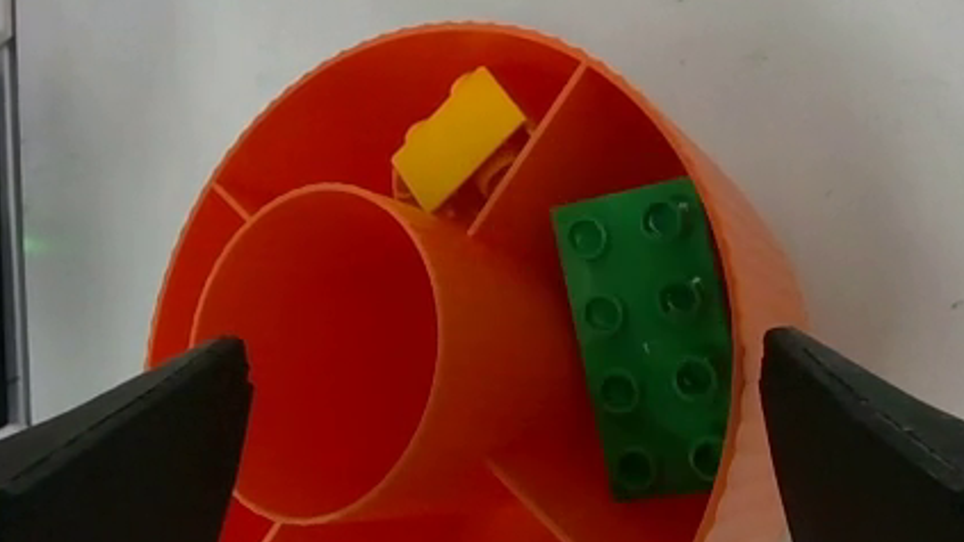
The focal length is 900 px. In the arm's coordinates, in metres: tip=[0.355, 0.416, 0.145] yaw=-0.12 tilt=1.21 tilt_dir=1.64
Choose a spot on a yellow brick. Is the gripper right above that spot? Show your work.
Yellow brick: at (443, 151)
Going straight down, the gripper lands at: (603, 382)
Gap right in the picture ≈ -0.033 m
Gap up in the picture ≈ 0.052 m
Picture right, in the arm's axes = (cos(yaw), sin(yaw)) = (cos(-0.12), sin(-0.12)) = (0.993, -0.120)
Picture up, in the arm's axes = (-sin(yaw), cos(yaw)) = (0.120, 0.993)
Move = gap right × picture right + gap up × picture up = -0.033 × (0.993, -0.120) + 0.052 × (0.120, 0.993) = (-0.027, 0.056) m
Target = tip + move = (0.355, 0.416) + (-0.027, 0.056) = (0.328, 0.472) m
Length of the move = √((-0.027)² + 0.056²) = 0.062 m
Lined up (within 0.02 m)? 0.062 ≥ 0.02, so no
